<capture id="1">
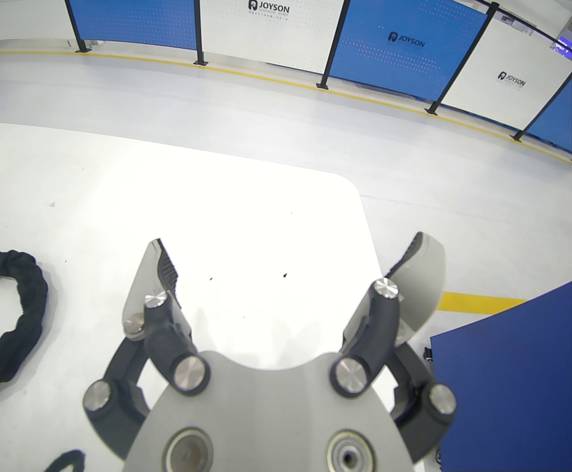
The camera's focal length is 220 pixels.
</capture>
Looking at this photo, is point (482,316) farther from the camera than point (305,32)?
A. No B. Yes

A

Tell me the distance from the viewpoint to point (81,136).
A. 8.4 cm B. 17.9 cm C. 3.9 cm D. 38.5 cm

D

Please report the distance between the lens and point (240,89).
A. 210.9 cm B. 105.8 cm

A

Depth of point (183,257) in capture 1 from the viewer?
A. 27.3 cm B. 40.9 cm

A

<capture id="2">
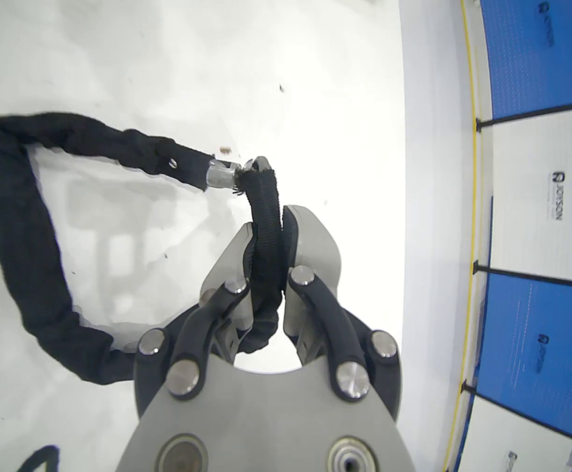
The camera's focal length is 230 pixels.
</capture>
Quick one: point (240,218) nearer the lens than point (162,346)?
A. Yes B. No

B

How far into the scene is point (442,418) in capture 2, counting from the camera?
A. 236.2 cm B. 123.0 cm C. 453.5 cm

A

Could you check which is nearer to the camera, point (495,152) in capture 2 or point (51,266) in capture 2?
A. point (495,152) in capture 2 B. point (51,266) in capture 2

B

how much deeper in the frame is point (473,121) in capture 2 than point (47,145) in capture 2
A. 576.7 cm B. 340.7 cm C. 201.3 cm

C

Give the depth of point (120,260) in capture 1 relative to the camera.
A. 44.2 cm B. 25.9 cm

B

